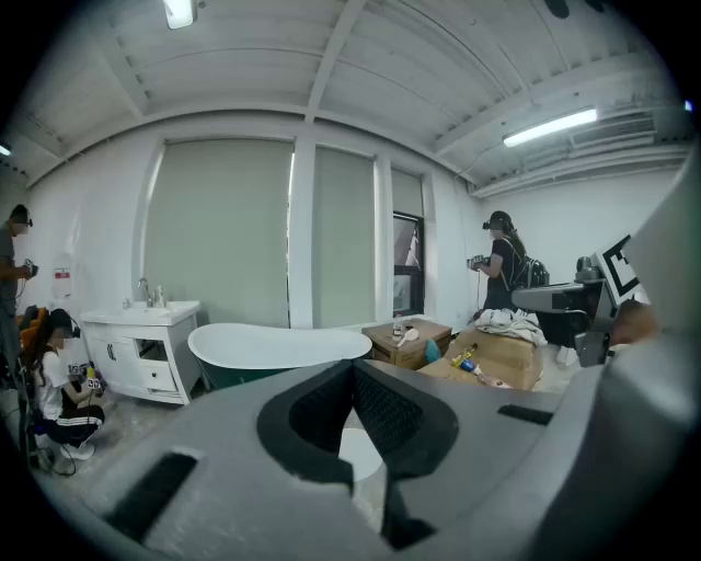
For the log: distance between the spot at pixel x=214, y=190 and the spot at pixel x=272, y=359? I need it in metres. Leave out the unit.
1.75
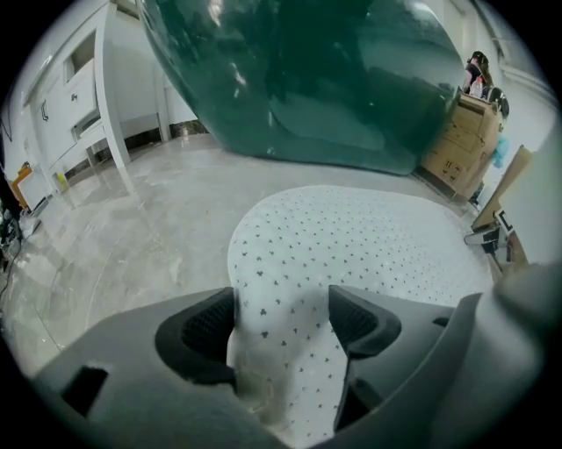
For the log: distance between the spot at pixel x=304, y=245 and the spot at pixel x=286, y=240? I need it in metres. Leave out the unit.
0.02
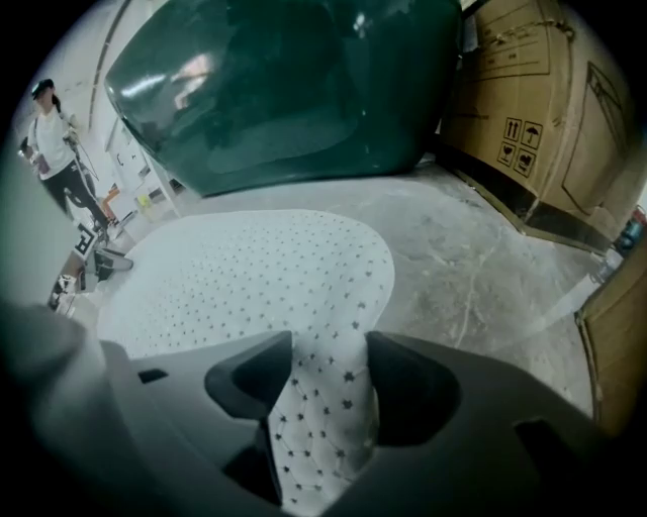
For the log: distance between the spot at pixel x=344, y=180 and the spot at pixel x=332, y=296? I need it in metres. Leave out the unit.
0.30
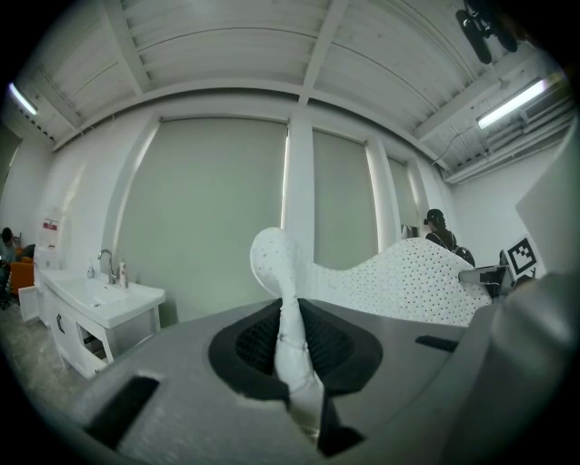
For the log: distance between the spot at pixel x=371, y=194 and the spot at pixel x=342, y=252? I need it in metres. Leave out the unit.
0.78
